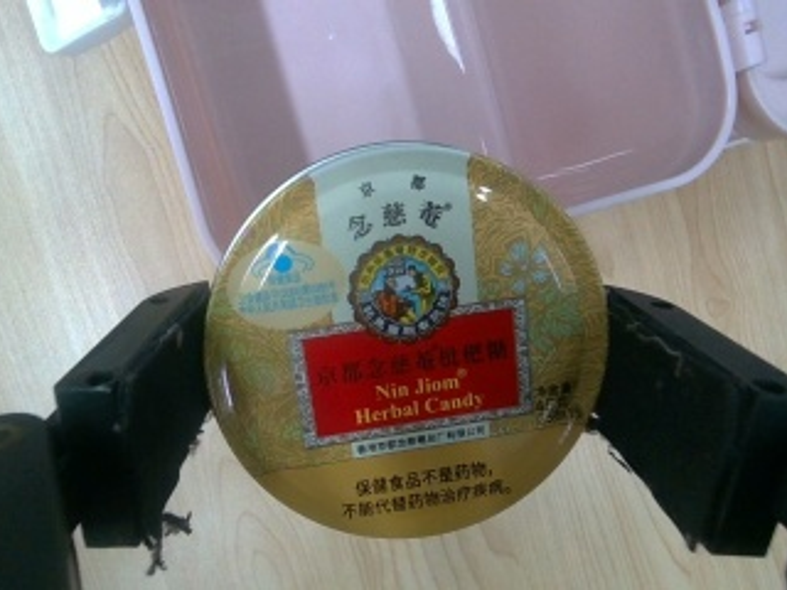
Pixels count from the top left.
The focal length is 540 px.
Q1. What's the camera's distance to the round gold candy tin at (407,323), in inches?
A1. Approximately 3.2 inches.

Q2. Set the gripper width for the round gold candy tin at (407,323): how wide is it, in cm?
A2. That'd be about 6.4 centimeters.

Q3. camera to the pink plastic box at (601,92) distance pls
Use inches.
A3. Roughly 7.7 inches from the viewpoint.

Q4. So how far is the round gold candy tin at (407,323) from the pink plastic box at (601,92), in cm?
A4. I get 16.3 centimeters.

